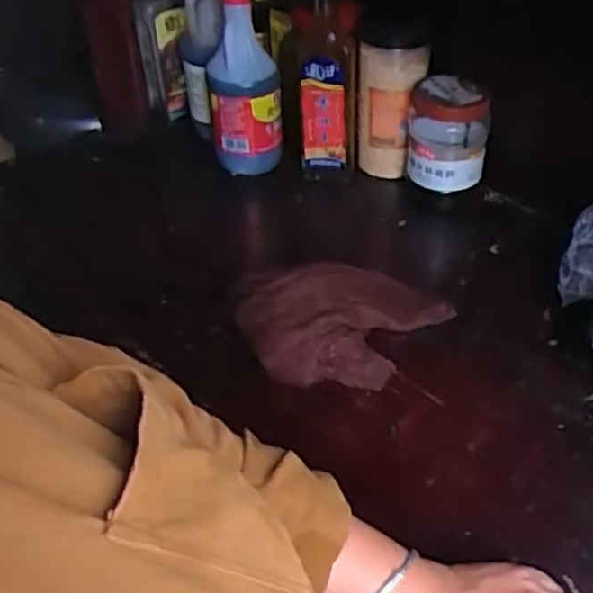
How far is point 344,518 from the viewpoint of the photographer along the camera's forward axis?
0.446 metres

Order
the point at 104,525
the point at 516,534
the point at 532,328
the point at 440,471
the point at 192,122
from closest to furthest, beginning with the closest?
1. the point at 104,525
2. the point at 516,534
3. the point at 440,471
4. the point at 532,328
5. the point at 192,122

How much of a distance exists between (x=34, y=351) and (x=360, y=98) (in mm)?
662

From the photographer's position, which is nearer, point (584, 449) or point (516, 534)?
point (516, 534)

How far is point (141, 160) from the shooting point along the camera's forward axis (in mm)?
1074

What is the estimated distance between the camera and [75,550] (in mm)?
232

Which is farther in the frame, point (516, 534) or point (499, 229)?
point (499, 229)

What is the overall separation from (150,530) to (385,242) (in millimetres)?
649

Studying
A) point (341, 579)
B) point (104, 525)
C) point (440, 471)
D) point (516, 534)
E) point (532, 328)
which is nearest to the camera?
point (104, 525)

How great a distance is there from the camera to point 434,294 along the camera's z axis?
2.484ft

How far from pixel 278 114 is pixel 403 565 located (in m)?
0.638

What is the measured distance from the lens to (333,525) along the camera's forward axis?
17.27 inches

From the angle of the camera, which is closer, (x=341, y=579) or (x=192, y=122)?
(x=341, y=579)

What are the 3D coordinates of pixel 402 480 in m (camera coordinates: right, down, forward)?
(0.087, 0.150, 0.567)

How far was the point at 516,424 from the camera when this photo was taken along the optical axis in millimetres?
606

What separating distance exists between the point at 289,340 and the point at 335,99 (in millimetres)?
370

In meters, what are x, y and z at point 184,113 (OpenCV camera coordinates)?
(-0.157, -0.262, 1.073)

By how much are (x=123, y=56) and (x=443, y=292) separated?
1.968 ft

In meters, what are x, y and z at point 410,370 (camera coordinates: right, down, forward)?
(0.109, 0.070, 0.665)

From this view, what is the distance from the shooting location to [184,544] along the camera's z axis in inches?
10.51

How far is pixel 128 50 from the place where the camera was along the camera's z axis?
1.051 metres

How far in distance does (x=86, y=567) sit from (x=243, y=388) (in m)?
0.423

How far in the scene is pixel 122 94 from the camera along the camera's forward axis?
1.102 m
